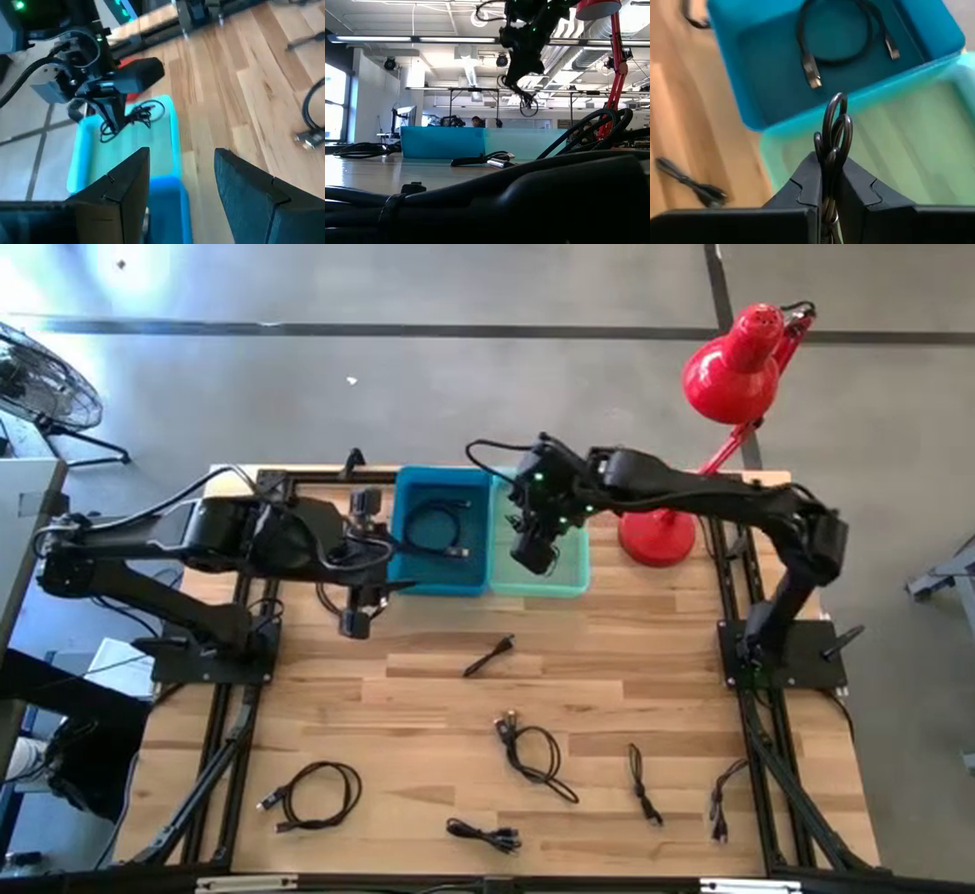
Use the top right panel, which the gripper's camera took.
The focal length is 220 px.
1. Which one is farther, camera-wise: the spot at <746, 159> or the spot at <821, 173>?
The more distant is the spot at <746, 159>.
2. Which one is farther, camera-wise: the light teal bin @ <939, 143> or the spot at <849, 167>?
The more distant is the light teal bin @ <939, 143>.
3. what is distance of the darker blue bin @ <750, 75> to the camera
Somewhere near 31.3cm.
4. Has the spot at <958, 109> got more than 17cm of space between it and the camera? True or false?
true
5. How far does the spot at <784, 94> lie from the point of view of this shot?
Approximately 30.5cm.
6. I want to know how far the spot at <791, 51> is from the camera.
I'd say 31.8cm.
